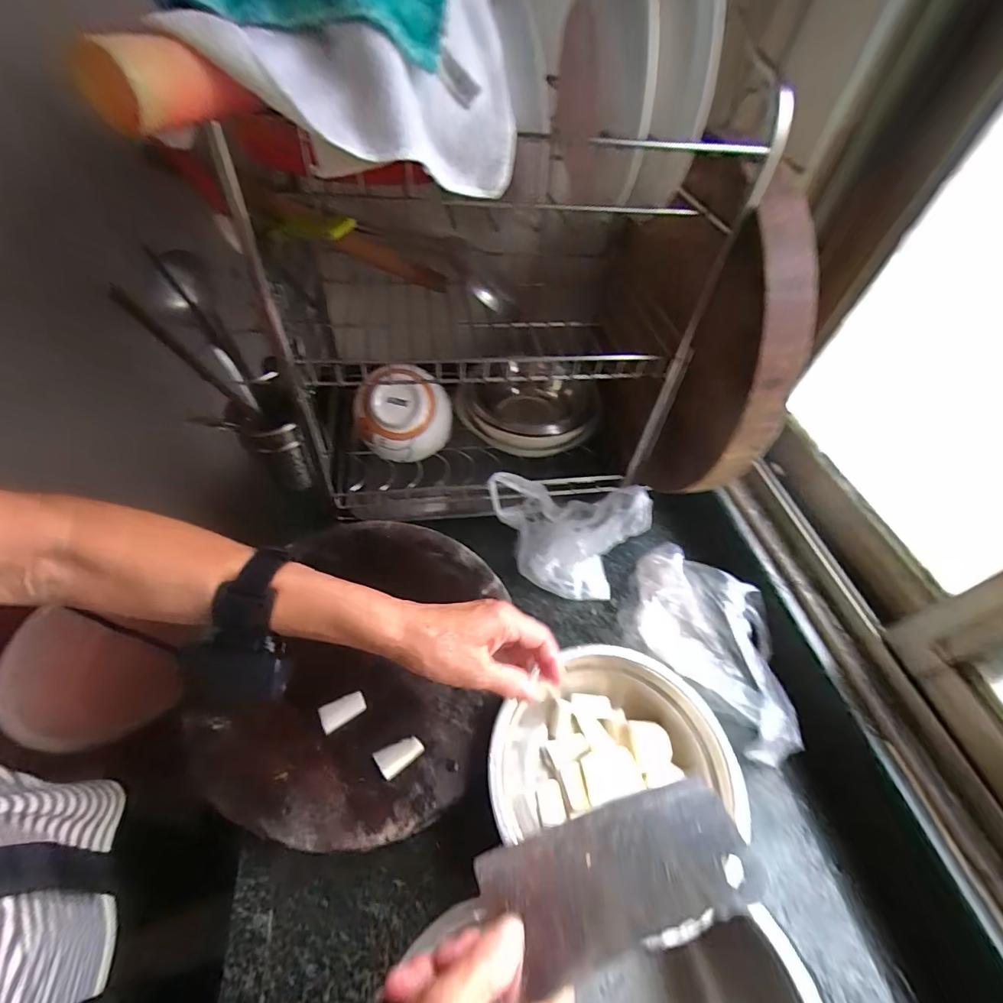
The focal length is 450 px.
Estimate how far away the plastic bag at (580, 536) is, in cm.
54.0
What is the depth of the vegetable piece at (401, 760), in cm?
39.1
